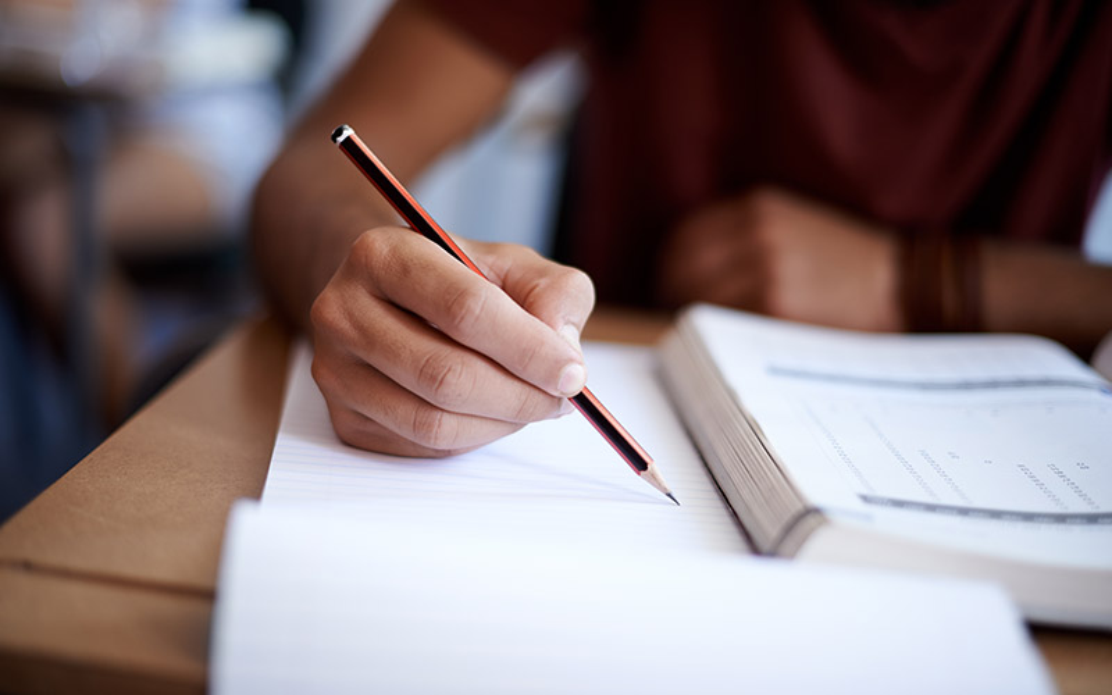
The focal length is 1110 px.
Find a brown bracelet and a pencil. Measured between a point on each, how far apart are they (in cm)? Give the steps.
Brown bracelet: pixel (940, 282), depth ≈ 57.7 cm
Pencil: pixel (458, 253), depth ≈ 38.4 cm
Offset in the image plane ≈ 23.3 cm
Depth offset = 57.7 - 38.4 = 19.3 cm
Total distance = √(offset in the image plane² + depth offset²) = √(23.3² + 19.3²) = 30.3 cm
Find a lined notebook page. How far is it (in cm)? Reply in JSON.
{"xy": [517, 469], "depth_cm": 38.7}
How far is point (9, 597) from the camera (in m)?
0.304
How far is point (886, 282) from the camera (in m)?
0.596
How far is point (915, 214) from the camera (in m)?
0.660
